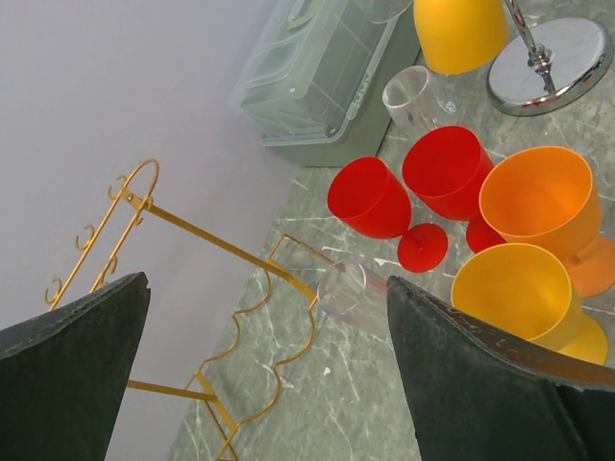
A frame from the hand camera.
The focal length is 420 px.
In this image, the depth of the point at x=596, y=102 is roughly 521 millimetres.
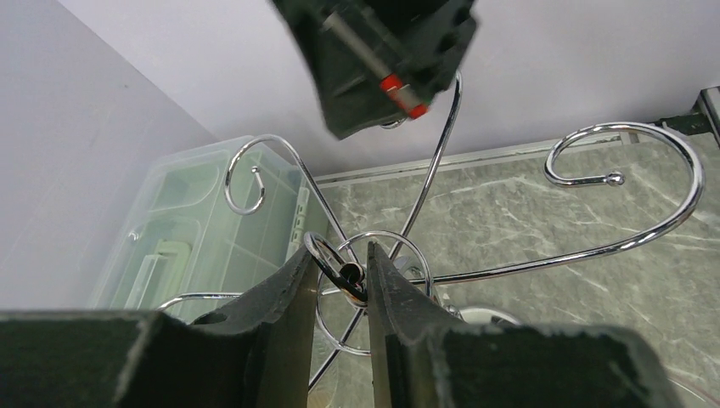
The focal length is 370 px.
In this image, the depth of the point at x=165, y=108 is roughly 571 millimetres.
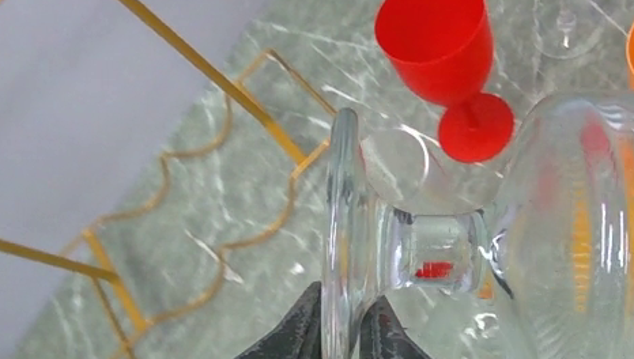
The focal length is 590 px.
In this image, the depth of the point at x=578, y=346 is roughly 100 millimetres.
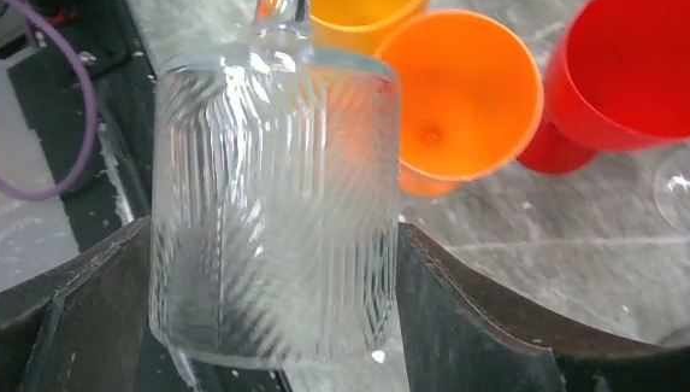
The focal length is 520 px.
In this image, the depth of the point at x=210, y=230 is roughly 116 millimetres.
